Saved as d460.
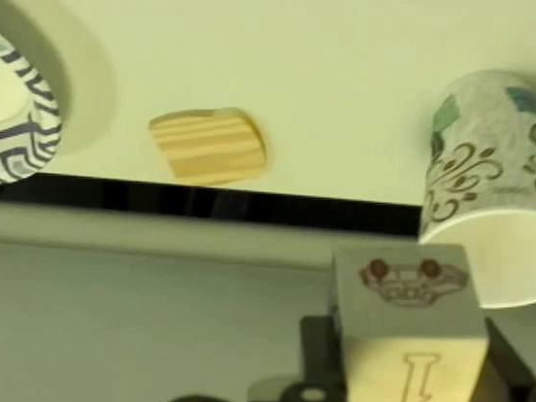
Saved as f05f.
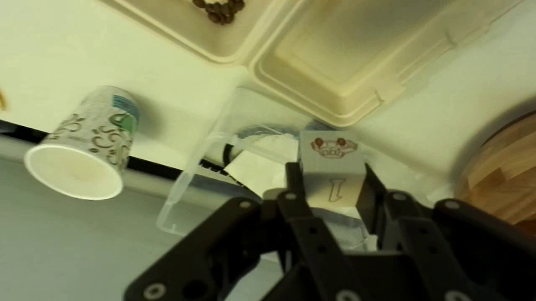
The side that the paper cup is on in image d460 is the right.
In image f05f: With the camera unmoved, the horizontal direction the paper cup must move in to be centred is right.
